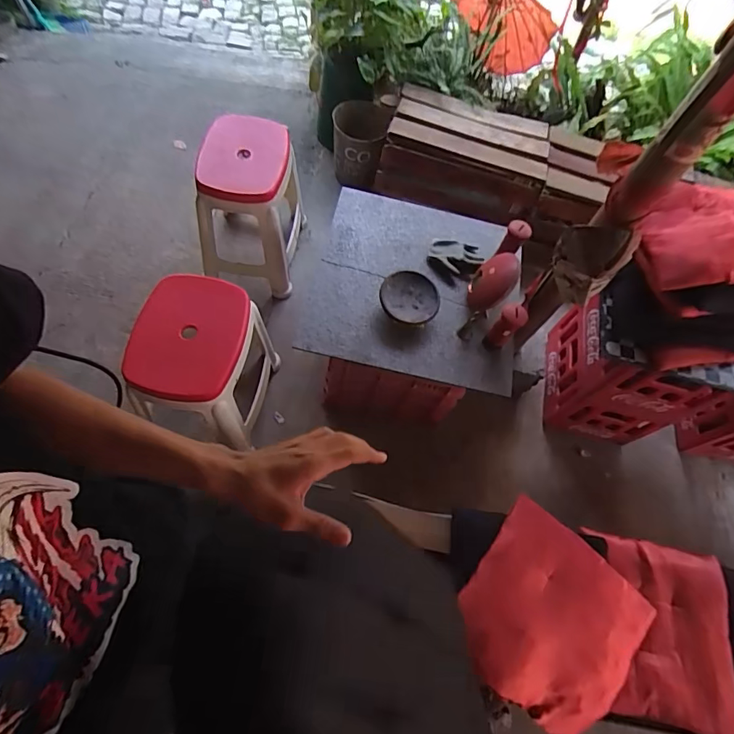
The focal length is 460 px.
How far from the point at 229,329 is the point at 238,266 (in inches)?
17.86

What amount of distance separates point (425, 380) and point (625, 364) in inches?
19.90

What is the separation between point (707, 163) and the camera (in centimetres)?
168.8

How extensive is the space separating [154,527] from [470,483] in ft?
3.957

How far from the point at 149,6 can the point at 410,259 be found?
6.348 ft

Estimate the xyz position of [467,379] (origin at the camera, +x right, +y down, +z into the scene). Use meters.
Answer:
(0.257, 0.032, 1.180)

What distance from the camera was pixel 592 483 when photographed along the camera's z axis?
1.468 m

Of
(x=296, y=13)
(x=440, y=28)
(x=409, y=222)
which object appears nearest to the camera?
(x=409, y=222)

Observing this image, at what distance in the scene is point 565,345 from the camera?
1.521m

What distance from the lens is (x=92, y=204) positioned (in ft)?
5.307

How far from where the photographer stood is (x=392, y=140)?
1518 millimetres

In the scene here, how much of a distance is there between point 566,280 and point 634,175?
25.7cm

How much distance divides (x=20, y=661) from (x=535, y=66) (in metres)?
2.431

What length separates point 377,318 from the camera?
1.243 meters

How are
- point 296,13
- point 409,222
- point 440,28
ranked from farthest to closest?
point 296,13 > point 440,28 > point 409,222

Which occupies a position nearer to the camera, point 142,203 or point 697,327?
point 697,327

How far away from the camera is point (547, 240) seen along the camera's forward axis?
1676mm

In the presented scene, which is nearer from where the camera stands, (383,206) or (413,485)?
(383,206)

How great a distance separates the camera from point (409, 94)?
5.271 feet

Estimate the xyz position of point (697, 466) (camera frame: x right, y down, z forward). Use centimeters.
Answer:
(106.2, 32.0, 148.5)

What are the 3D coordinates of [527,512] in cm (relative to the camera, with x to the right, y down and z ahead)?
(36.4, 32.9, 104.8)

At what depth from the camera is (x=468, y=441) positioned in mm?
1593

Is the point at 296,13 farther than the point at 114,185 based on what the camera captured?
Yes
